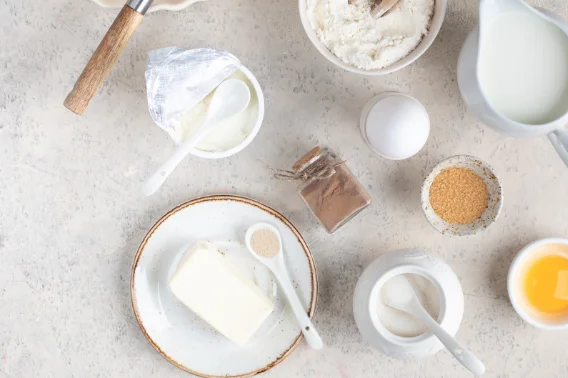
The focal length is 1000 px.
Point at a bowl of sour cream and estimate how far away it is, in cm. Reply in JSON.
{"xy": [227, 128], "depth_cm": 72.2}
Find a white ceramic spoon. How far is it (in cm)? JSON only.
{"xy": [285, 283], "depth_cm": 73.7}
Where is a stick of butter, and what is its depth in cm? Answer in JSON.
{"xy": [220, 293], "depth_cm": 73.0}
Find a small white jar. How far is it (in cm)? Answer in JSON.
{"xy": [374, 296], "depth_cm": 71.0}
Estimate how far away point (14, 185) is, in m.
0.76
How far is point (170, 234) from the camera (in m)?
0.74
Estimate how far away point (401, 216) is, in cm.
75.9
